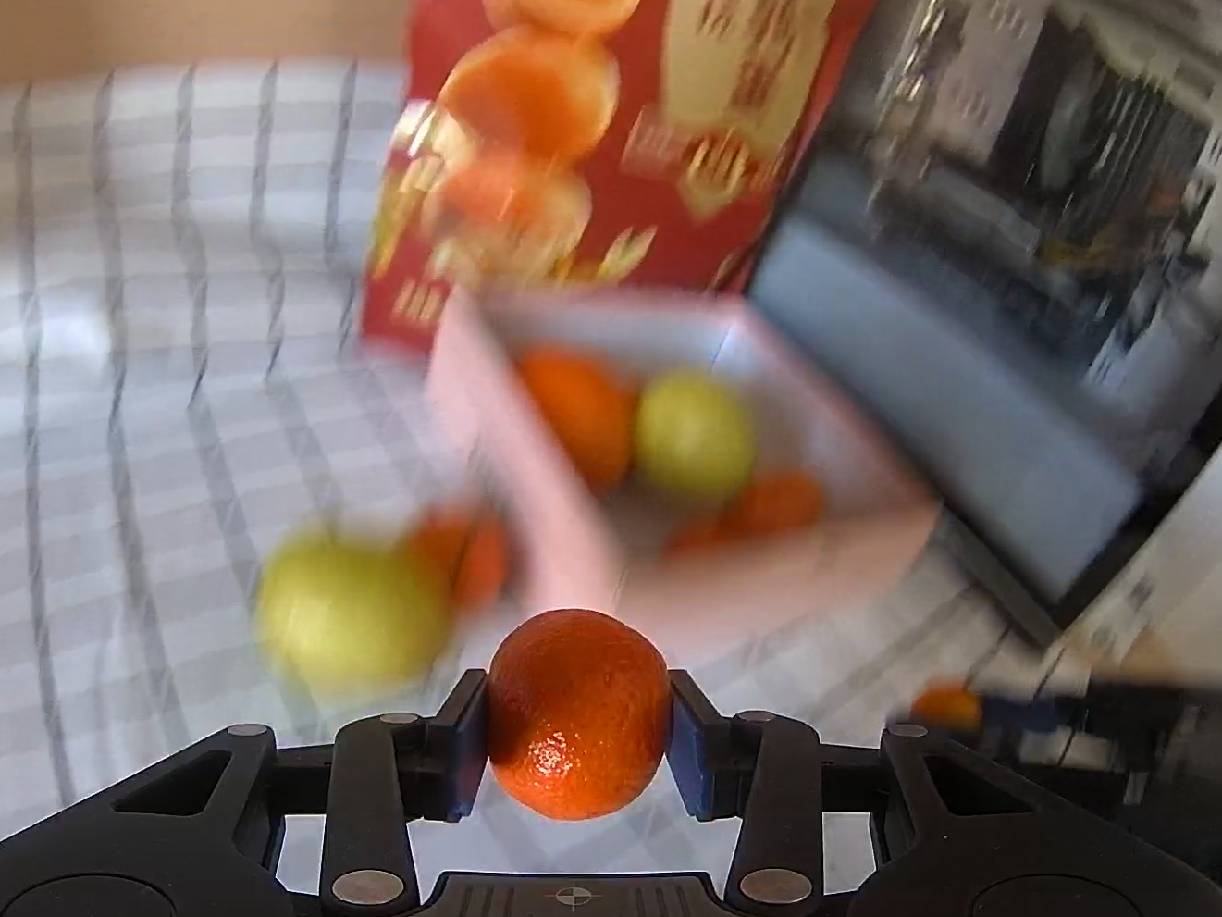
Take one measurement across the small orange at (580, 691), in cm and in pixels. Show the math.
Real span ≈ 4.3 cm
Edge pixels: (580, 610), (580, 821)
Span in pixels = 821 − 610 = 211 px
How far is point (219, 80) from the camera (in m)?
0.288
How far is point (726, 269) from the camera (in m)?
0.425
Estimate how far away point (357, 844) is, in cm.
6.7
